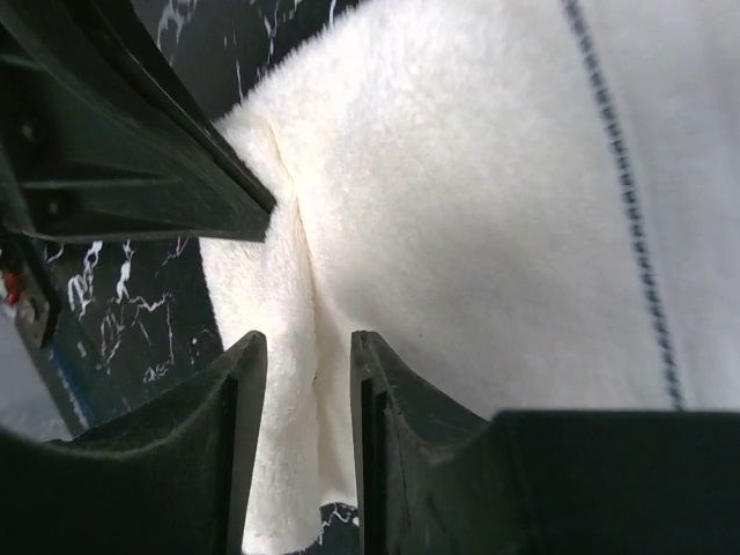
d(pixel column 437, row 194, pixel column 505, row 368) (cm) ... 5.0
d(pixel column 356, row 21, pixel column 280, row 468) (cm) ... 14.0
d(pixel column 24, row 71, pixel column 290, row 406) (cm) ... 12.8
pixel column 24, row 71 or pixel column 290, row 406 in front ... pixel column 24, row 71
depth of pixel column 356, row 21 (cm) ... 13.6
